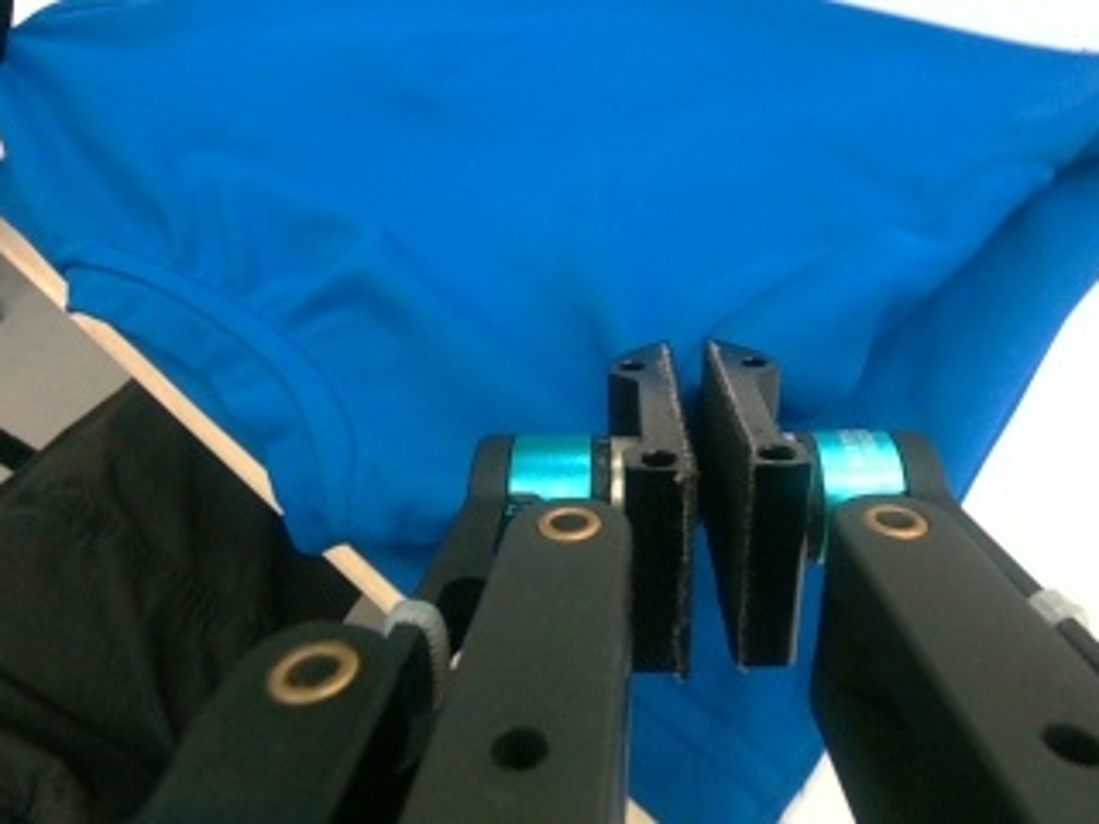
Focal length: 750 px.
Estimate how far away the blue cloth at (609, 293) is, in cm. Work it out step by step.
Actual span ≈ 25.1 cm
Endpoints: (70, 293), (1083, 293)
Span in pixels = 1083 - 70 = 1013 px
Depth = focal length · actual span / span in pixels = 750 · 25.1 / 1013 = 18.6 cm
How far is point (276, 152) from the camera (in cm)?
20.2
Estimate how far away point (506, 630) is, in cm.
5.9
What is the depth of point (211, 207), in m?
0.198
